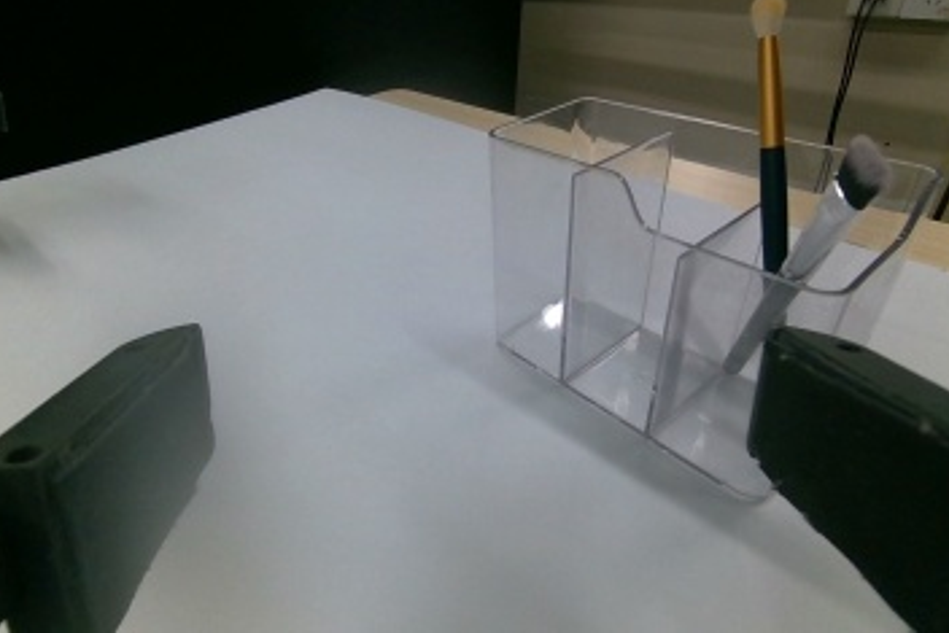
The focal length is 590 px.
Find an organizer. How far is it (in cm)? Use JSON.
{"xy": [632, 281], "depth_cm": 19.2}
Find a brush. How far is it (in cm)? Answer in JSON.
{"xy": [864, 173], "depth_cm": 10.9}
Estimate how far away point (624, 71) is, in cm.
154.8
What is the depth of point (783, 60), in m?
1.27
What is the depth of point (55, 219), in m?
0.43
